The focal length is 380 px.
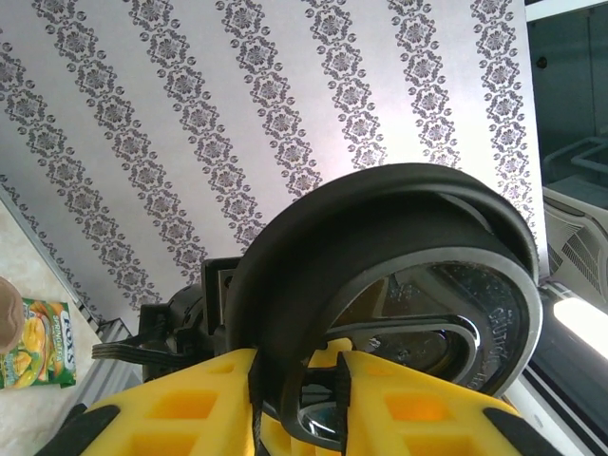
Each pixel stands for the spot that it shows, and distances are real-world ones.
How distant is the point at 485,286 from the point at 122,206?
72.9 centimetres

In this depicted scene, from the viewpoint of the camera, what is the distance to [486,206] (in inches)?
3.47

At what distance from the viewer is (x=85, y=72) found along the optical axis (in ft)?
2.033

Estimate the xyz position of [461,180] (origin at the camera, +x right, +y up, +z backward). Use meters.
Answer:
(0.037, 0.011, -0.084)

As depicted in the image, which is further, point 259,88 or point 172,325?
point 259,88

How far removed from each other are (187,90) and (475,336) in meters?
0.655

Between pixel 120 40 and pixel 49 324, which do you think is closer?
pixel 49 324

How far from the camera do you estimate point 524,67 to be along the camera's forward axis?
2.248ft

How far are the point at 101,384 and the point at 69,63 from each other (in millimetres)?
559

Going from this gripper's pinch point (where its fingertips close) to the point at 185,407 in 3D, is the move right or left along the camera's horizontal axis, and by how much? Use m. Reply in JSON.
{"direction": "left", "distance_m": 0.023}

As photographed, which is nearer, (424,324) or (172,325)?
(424,324)

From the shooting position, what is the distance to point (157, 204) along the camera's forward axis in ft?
2.339

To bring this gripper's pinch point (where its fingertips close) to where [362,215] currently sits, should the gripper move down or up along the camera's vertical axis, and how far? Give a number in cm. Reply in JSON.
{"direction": "up", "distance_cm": 3.8}

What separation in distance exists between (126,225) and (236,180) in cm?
23.1

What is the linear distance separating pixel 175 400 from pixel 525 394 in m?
0.738

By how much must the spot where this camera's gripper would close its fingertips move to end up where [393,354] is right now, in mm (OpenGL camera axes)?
(25, 0, -8)

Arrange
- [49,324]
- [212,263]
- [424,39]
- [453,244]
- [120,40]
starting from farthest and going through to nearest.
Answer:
[424,39] → [120,40] → [49,324] → [212,263] → [453,244]

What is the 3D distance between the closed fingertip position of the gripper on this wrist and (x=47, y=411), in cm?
62.6

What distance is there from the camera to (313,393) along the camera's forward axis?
0.094m

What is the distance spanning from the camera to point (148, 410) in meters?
0.064

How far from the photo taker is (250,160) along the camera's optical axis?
27.45 inches

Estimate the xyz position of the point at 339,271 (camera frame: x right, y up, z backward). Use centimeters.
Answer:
(0.8, -0.8, -7.5)

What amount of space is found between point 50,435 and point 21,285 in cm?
22.8

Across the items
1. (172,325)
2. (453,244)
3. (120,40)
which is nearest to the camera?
(453,244)

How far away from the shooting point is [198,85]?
2.106 ft

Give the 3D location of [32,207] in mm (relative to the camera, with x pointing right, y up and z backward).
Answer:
(-497, 44, -693)

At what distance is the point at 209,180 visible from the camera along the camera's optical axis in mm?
704
